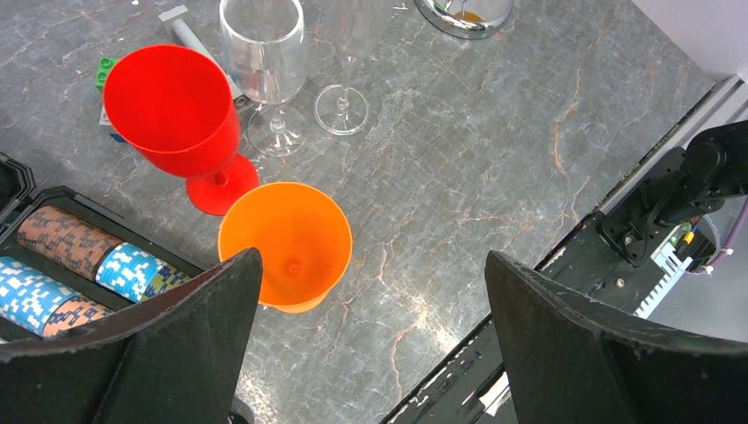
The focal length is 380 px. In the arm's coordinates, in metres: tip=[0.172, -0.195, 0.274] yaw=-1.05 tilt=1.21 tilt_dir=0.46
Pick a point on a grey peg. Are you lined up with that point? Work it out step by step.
Grey peg: pixel (175, 18)
Spot straight below the gripper: (336, 312)
Error right in the image: about -0.195 m
Error up in the image: about 0.317 m
Image right, in the arm's axes = (cos(yaw), sin(yaw)) = (cos(-1.05), sin(-1.05)) = (0.498, -0.867)
Image up, in the arm's axes = (-sin(yaw), cos(yaw)) = (0.867, 0.498)
Move = error right * image right + error up * image up = -0.195 * (0.498, -0.867) + 0.317 * (0.867, 0.498) = (0.178, 0.327) m
Goal = tip + move = (0.172, -0.195) + (0.178, 0.327) = (0.350, 0.132) m
Distance to move = sqrt(0.178^2 + 0.327^2) = 0.372 m
Lined up (within 0.02 m)? 0.372 >= 0.02, so no
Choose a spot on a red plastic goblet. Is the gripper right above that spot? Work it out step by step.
Red plastic goblet: pixel (167, 92)
Spot straight below the gripper: (336, 312)
Error right in the image: about -0.145 m
Error up in the image: about 0.156 m
Image right, in the arm's axes = (cos(yaw), sin(yaw)) = (cos(-1.05), sin(-1.05)) = (0.498, -0.867)
Image up, in the arm's axes = (-sin(yaw), cos(yaw)) = (0.867, 0.498)
Move = error right * image right + error up * image up = -0.145 * (0.498, -0.867) + 0.156 * (0.867, 0.498) = (0.063, 0.203) m
Goal = tip + move = (0.172, -0.195) + (0.063, 0.203) = (0.235, 0.008) m
Distance to move = sqrt(0.063^2 + 0.203^2) = 0.213 m
Lined up (within 0.02 m)? 0.213 >= 0.02, so no
